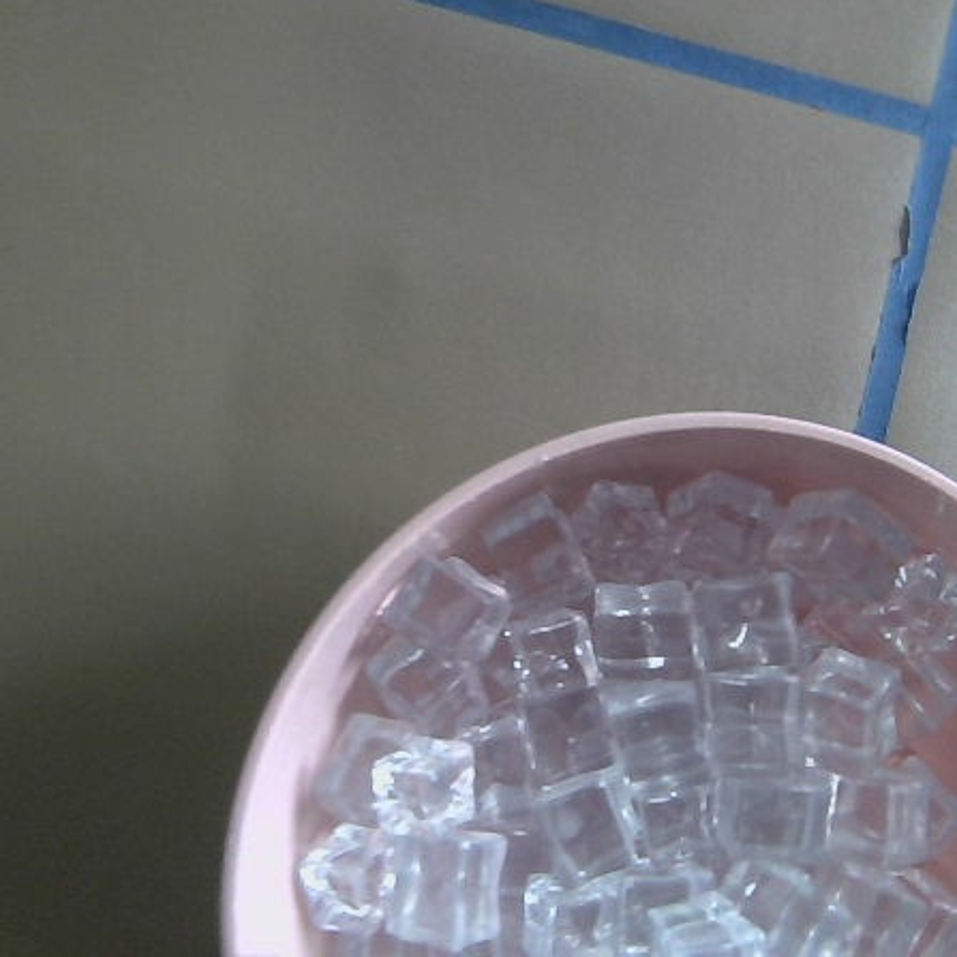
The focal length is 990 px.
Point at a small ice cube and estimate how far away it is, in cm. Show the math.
Pixel: (446, 891)
Endpoints: (394, 886), (496, 894)
Span in the image = √((496 − 394)² + (894 − 886)²) = 102 px
True span ≈ 2.5 cm
Distance = focal length × true span ÷ span in the image = 990 × 2.5 ÷ 102 = 24.3 cm
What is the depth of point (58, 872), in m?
0.294
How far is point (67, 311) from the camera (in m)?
0.297
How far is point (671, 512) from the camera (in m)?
0.262
